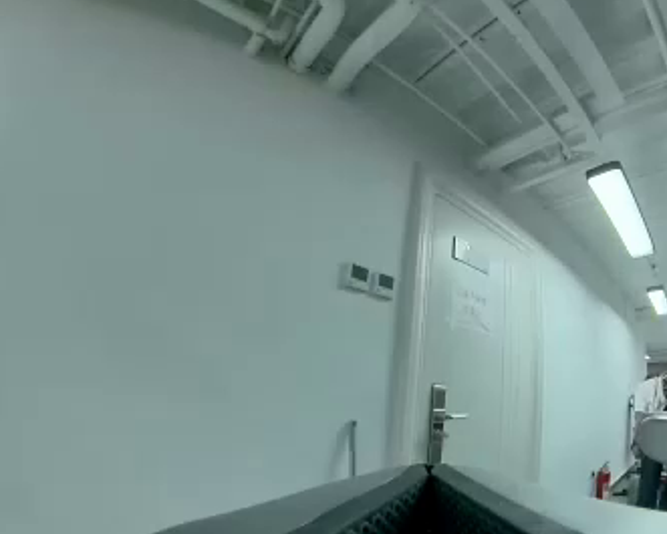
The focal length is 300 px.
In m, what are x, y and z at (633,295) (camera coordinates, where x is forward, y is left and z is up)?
(2.974, -4.198, -0.233)

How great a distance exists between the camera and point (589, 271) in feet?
8.143

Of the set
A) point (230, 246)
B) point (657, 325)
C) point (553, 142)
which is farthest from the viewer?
point (657, 325)

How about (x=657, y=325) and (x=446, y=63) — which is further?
(x=657, y=325)

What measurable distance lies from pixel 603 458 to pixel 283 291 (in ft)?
11.832

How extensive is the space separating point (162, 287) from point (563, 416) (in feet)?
8.258

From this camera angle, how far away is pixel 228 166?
996 millimetres

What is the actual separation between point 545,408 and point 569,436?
1.883ft

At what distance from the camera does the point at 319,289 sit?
103.2 centimetres

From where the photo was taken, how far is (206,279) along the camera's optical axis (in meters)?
0.882

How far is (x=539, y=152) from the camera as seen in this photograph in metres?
1.615

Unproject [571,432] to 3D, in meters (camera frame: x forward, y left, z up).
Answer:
(1.667, -1.819, -1.286)

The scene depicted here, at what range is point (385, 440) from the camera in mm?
987

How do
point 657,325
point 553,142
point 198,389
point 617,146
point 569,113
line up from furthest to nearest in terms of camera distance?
1. point 657,325
2. point 617,146
3. point 553,142
4. point 569,113
5. point 198,389

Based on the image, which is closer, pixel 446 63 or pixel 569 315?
pixel 446 63

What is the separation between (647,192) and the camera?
5.420 feet

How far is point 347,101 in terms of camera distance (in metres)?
1.306

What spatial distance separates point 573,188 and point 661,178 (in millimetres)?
754

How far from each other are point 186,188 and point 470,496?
1019mm

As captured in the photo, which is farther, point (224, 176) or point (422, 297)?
point (422, 297)

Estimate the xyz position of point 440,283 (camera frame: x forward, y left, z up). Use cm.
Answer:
(132.4, -47.8, -6.5)

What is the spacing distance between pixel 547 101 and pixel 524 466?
7.248ft

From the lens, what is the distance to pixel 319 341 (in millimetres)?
985
